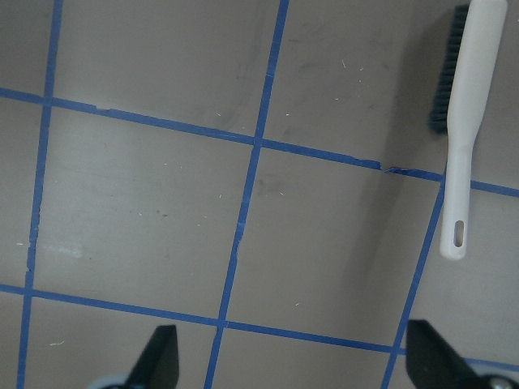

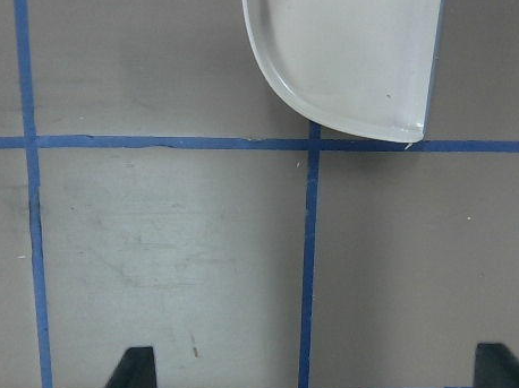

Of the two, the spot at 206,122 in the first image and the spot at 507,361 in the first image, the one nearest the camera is the spot at 206,122 in the first image.
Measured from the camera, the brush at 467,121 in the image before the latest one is 40 cm away.
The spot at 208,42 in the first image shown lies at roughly 42 cm from the camera.
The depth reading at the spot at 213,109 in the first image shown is 44 cm.
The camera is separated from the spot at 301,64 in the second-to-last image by 43 cm.
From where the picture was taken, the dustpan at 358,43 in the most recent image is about 44 cm away.
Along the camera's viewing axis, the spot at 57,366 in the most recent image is 49 cm out.
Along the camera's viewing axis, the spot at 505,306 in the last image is 49 cm out.
